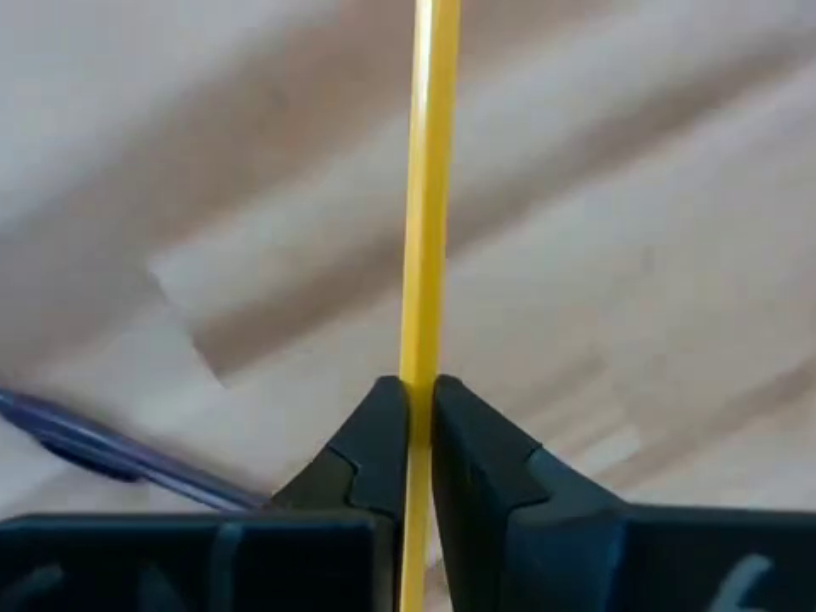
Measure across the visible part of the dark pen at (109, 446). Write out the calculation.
Actual span ≈ 1.4 cm
Opposite edges: (99, 471), (116, 432)
Span in the image = √((116 − 99)² + (471 − 432)²) = 43 px
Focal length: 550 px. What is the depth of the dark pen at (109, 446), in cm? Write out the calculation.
Depth = focal length × actual span / span in the image = 550 × 1.4 / 43 = 17.9 cm
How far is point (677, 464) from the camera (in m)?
0.189
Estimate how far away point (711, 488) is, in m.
0.191
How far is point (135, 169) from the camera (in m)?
0.167
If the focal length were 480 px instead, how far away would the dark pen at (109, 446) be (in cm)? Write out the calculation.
Depth = focal length × actual span / span in the image = 480 × 1.4 / 43 = 15.6 cm
